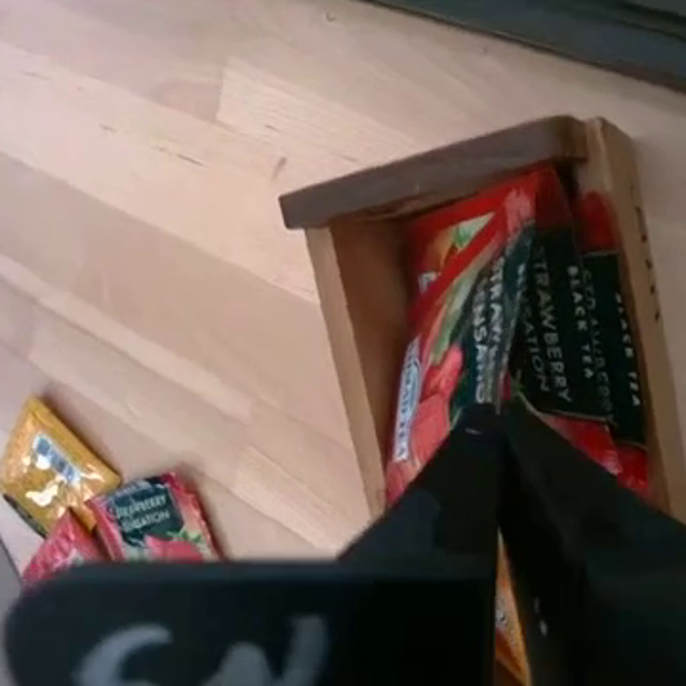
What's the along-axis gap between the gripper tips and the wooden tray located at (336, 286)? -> roughly 5.9cm
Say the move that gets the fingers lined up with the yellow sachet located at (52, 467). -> left: 19.6cm / down: 10.8cm
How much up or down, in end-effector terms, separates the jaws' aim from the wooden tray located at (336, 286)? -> up: 1.3cm
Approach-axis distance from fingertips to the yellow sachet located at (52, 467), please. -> roughly 16.3cm
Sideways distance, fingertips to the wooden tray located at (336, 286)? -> left: 3.5cm
